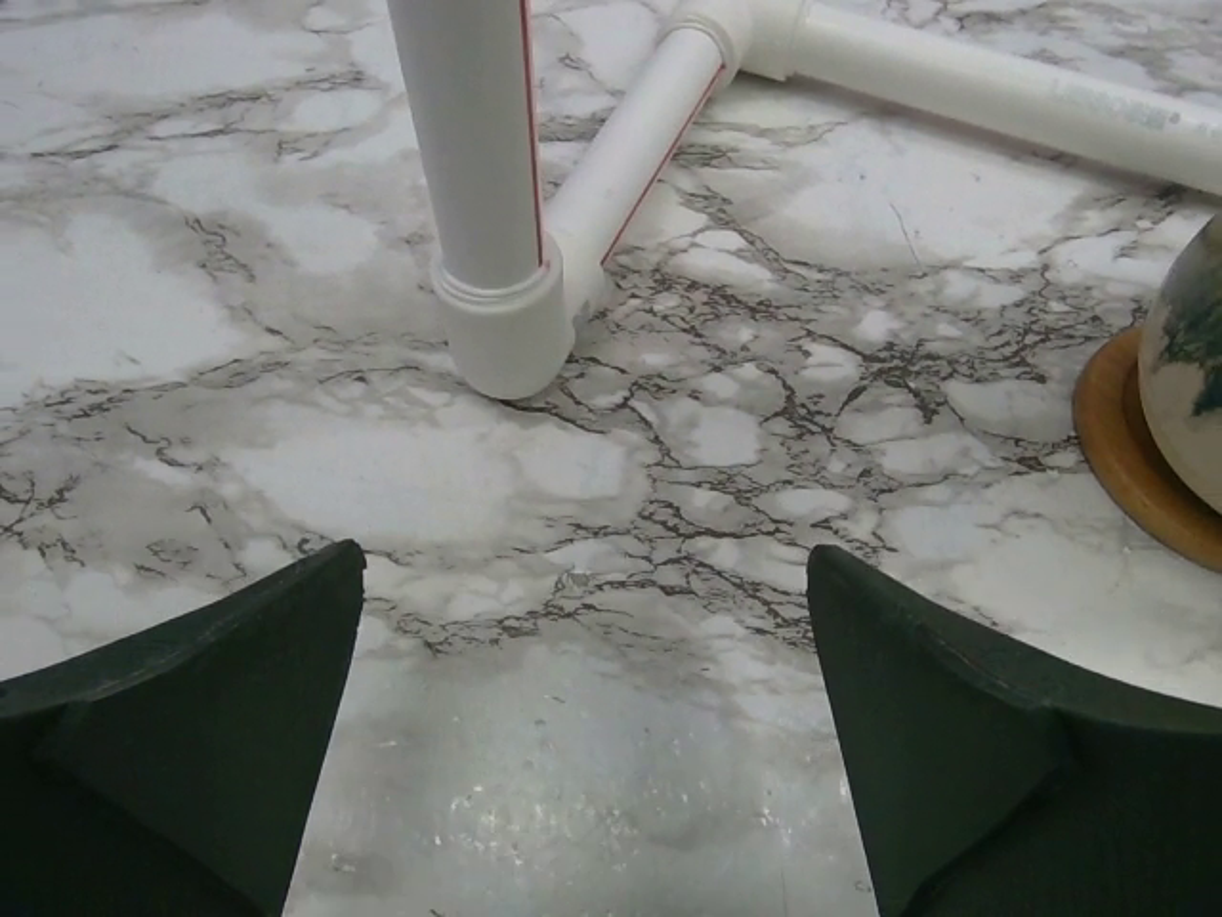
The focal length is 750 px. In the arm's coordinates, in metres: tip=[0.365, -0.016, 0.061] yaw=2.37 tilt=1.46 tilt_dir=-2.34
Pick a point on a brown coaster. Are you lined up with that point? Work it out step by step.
Brown coaster: at (1127, 459)
Going straight down, the gripper lands at: (586, 644)
Error right in the image ≈ 0.151 m
Error up in the image ≈ 0.050 m
Image right, in the arm's axes = (cos(yaw), sin(yaw)) = (cos(2.37), sin(2.37)) = (-0.717, 0.697)
Image up, in the arm's axes = (-sin(yaw), cos(yaw)) = (-0.697, -0.717)
Move = error right × image right + error up × image up = 0.151 × (-0.717, 0.697) + 0.050 × (-0.697, -0.717) = (-0.143, 0.069) m
Target = tip + move = (0.365, -0.016) + (-0.143, 0.069) = (0.222, 0.053) m
Distance to move = √((-0.143)² + 0.069²) = 0.159 m
Lined up (within 0.02 m)? 0.159 ≥ 0.02, so no
